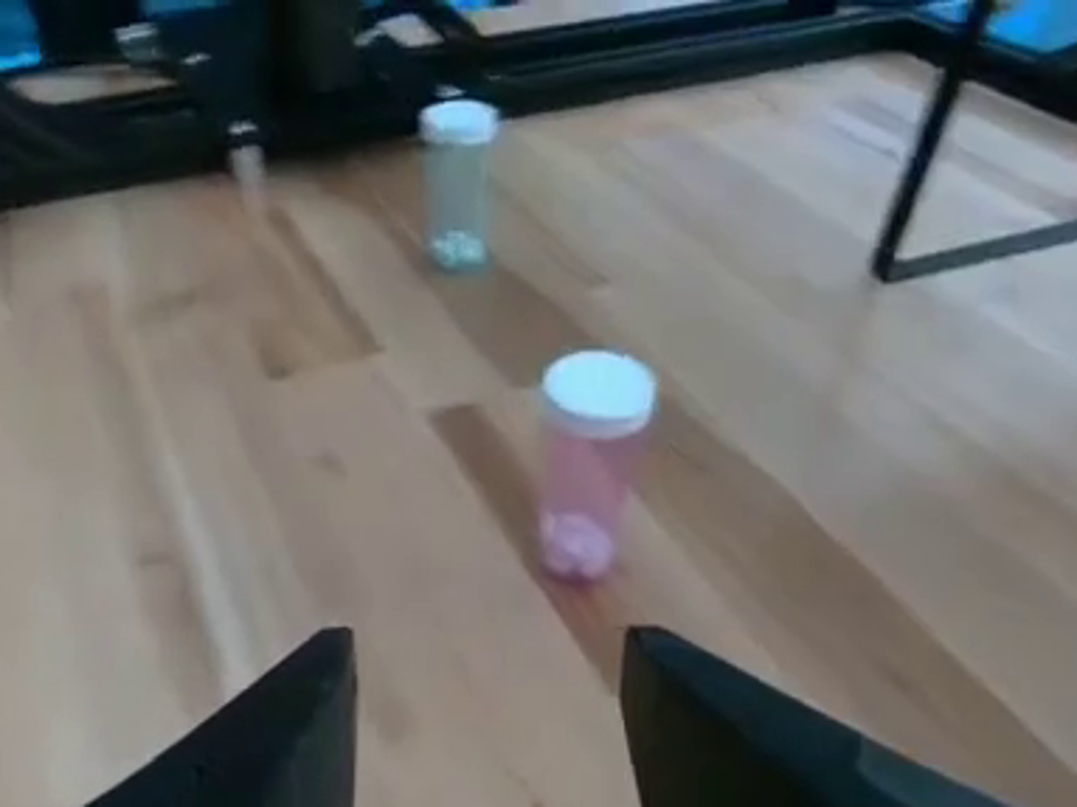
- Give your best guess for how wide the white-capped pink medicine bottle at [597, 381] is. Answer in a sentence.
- I'd estimate 0.023 m.
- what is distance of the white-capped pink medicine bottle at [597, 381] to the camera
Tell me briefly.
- Somewhere near 0.220 m.
